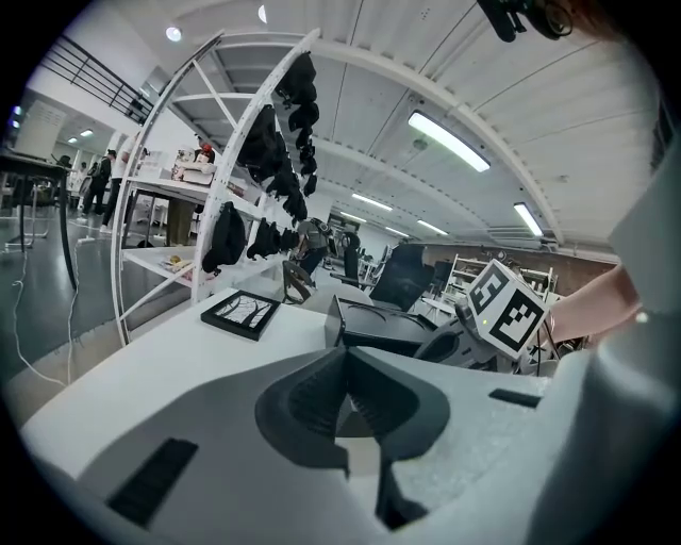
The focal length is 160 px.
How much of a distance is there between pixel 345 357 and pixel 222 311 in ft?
0.91

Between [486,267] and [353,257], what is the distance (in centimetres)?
131.6

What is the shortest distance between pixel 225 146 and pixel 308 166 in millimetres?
777

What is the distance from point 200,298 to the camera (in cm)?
46.7

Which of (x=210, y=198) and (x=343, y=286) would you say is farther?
(x=343, y=286)

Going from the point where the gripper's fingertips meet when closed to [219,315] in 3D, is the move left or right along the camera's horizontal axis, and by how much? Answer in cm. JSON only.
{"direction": "left", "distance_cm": 22.8}

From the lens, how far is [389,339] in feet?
0.81

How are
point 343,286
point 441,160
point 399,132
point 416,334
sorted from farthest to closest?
point 441,160 → point 399,132 → point 343,286 → point 416,334

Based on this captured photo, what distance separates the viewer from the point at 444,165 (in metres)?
2.21

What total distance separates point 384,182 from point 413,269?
331.7 centimetres

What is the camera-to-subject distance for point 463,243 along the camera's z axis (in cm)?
418.0

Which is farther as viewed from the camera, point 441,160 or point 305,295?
point 441,160

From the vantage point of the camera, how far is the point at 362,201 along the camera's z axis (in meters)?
4.40

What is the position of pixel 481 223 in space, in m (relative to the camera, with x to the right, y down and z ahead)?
(3.688, -1.235, 3.395)

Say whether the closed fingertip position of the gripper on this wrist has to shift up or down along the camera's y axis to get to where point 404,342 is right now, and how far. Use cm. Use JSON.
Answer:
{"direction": "down", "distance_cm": 7.2}

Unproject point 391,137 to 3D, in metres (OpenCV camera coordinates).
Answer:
(0.769, -2.093, 2.073)

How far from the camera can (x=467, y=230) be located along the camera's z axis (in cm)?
401.4

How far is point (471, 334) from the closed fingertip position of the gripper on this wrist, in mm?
159

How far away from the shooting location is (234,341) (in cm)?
21.4

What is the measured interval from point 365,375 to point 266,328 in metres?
0.26

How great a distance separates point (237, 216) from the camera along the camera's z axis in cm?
52.3

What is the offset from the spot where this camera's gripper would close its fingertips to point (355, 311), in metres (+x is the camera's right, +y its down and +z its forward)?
(0.020, 0.034, 0.217)

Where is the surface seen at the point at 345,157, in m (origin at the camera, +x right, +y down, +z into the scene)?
(0.054, -2.206, 2.772)

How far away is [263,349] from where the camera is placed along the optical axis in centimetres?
22.4

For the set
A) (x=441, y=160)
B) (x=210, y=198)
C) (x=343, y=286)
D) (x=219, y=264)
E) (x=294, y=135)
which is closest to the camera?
(x=210, y=198)

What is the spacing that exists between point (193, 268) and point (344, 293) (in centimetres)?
59.3
